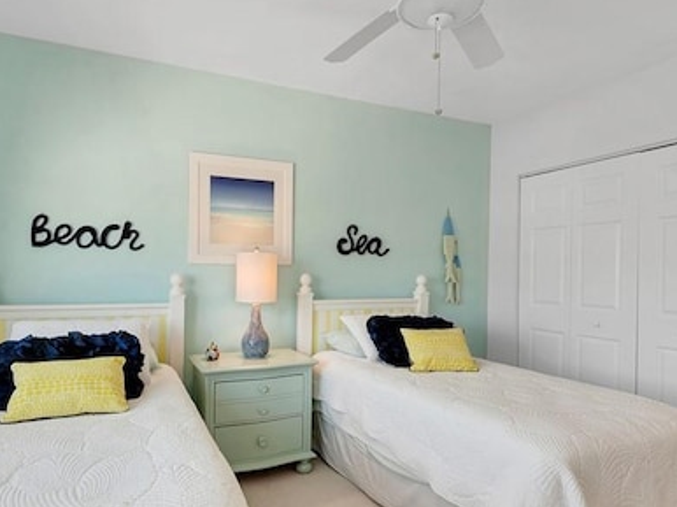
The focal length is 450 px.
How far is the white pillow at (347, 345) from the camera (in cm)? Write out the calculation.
Edges: (324, 341), (364, 354)
Physical size ≈ 28.1 cm
Size in the image = √((364 − 324)² + (354 − 341)²) = 42 px
Depth = focal length × physical size ÷ size in the image = 450 × 28.1 ÷ 42 = 301.1 cm
